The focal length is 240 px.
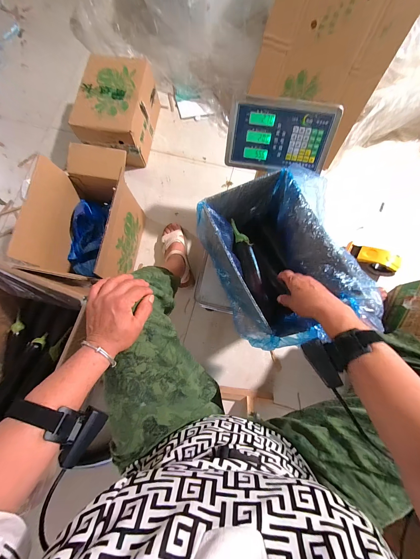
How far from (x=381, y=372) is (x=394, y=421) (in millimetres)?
51

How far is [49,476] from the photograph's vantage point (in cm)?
56.9

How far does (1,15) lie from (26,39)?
0.271 metres

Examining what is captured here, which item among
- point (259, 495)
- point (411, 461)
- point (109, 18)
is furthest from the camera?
point (109, 18)

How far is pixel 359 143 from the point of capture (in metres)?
0.890

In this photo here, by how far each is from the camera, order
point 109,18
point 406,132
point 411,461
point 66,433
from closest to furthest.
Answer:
1. point 411,461
2. point 66,433
3. point 406,132
4. point 109,18

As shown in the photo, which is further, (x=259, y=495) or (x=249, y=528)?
(x=259, y=495)

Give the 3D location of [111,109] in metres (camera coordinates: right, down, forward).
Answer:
(-0.343, -0.596, 0.826)

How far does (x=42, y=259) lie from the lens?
0.720 m

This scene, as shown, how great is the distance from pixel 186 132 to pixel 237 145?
571 mm

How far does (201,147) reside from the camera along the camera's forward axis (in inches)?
40.37

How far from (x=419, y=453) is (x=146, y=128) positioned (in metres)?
1.149

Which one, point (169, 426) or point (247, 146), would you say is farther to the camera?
point (247, 146)

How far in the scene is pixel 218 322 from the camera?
0.863m

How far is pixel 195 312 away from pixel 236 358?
0.220m

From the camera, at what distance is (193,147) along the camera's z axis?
3.378 ft

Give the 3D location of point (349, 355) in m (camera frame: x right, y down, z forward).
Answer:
(0.194, 0.106, 0.327)

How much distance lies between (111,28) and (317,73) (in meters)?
1.087

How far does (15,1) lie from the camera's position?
130.2 centimetres

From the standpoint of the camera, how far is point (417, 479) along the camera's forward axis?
24.0 centimetres

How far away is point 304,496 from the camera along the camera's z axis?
197 millimetres

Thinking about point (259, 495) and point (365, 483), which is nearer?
point (259, 495)

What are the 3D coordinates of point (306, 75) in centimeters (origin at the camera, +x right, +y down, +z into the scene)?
(32.4, -68.9, 79.4)
